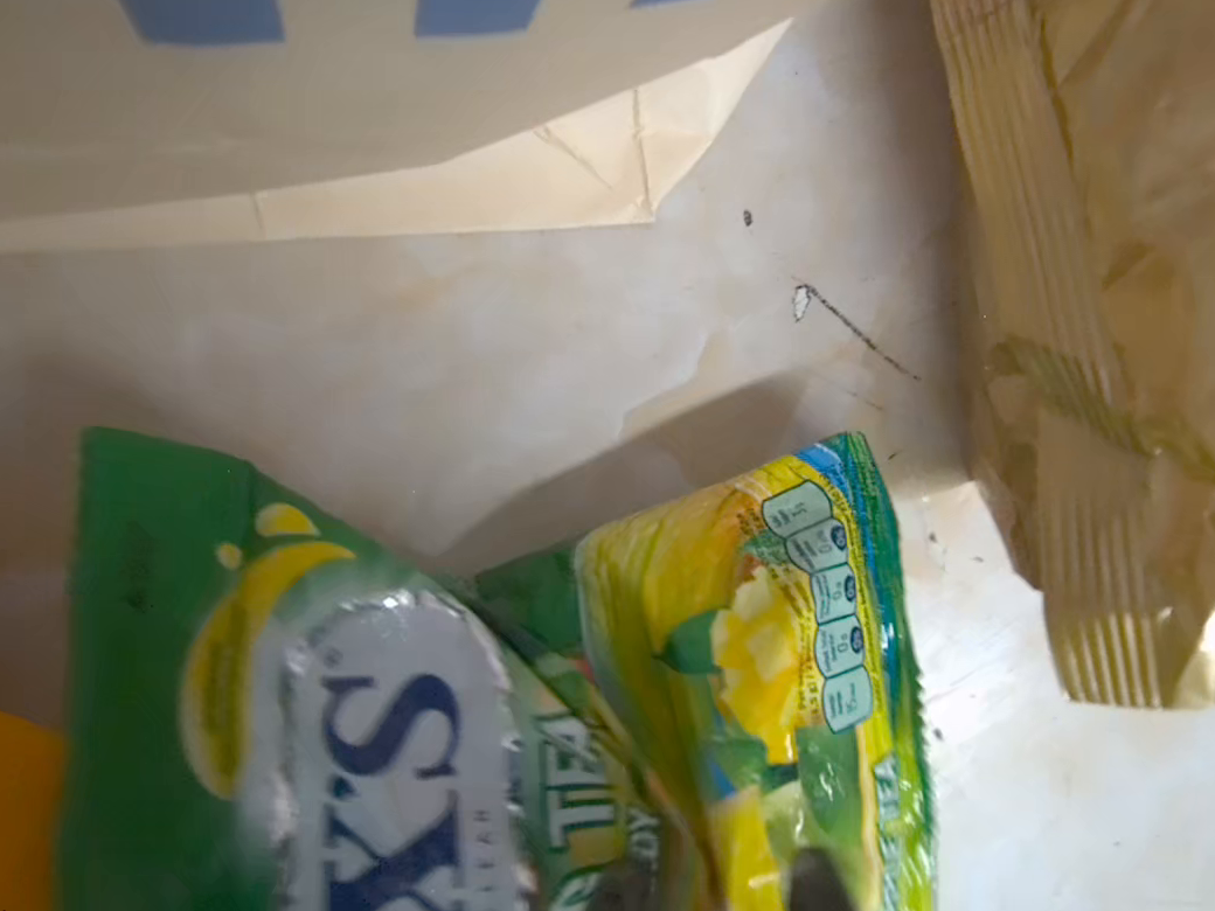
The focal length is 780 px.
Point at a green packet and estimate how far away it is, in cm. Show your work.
Pixel: (374, 757)
Endpoints: (64, 811), (931, 817)
Apparent span = sqrt((931 - 64)^2 + (817 - 811)^2) = 867 px
True span ≈ 12.4 cm
Distance from the camera = focal length * true span / apparent span = 780 * 12.4 / 867 = 11.2 cm
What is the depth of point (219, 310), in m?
0.146
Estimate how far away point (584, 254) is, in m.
0.164
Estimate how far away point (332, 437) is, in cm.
15.1
